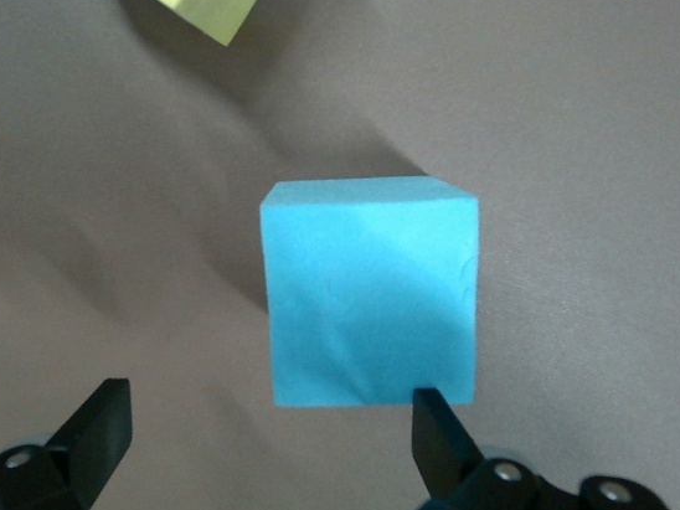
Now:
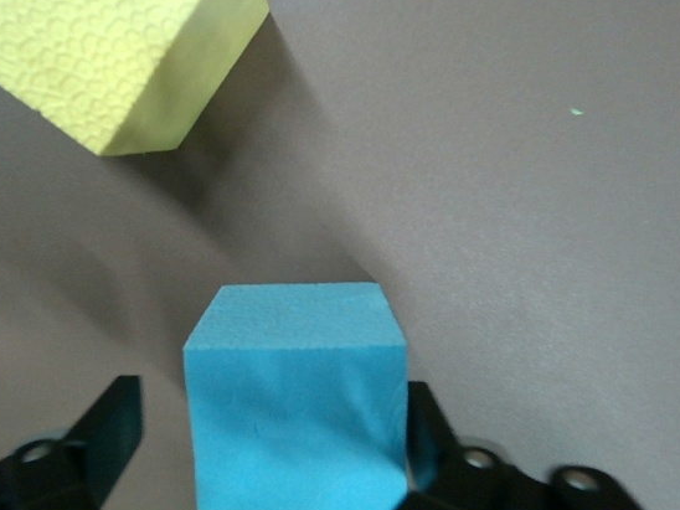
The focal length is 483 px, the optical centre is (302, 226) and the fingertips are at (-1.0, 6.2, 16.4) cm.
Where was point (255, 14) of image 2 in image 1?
out of view
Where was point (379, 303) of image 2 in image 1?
[437, 183]
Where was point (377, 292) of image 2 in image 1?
[432, 179]
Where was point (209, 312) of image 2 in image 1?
[272, 192]
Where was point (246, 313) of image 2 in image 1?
[310, 191]
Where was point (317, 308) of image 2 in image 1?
[378, 187]
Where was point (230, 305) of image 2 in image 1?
[291, 189]
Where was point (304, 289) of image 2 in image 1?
[360, 180]
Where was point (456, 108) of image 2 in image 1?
out of view
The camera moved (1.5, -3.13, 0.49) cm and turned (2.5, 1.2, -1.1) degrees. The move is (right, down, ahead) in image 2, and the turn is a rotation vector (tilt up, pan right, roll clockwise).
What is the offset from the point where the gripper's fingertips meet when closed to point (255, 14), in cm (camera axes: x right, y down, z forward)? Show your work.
Match in image 1: out of view, so can't triangulate
Depth by eye ≈ 15.0 cm
Right of the camera = (x - centre x) × depth / focal length = (255 - 302) × 15.0 / 483 = -1.5 cm
Down from the camera = (y - centre y) × depth / focal length = (14 - 226) × 15.0 / 483 = -6.6 cm
Offset = (right, down, depth) - fingertips = (-1.5, -6.6, 15.0) - (-1.0, 6.2, 16.4) = (-0.5, -12.8, -1.4) cm
Would the fingertips close on that exact spot? no
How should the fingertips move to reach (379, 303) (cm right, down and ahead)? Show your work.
Match in image 1: (437, 183)
Lens distortion: small
With the camera's turn undone = (437, 183) rotated by (-2.5, -1.2, 1.1) degrees = (426, 207)
Parallax in y = 207 - 303 = -96 px
Pixels from centre = 207 - 226 = -19 px
Depth = (focal length × move down - pixels from centre × move ahead) / parallax = (483 × (-3.13) - (-19) × 0.49) / (-96) = (-1511.79 - (-9.31)) / (-96) = -1502.48 / (-96) = 15.7 cm
Right of the camera = (x - centre x) × depth / focal length = (379 - 302) × 15.7 / 483 = 2.5 cm
Down from the camera = (y - centre y) × depth / focal length = (303 - 226) × 15.7 / 483 = 2.5 cm
Offset = (right, down, depth) - fingertips = (2.5, 2.5, 15.7) - (-1.0, 6.2, 16.4) = (3.5, -3.7, -0.7) cm
Would the fingertips close on that exact spot? no
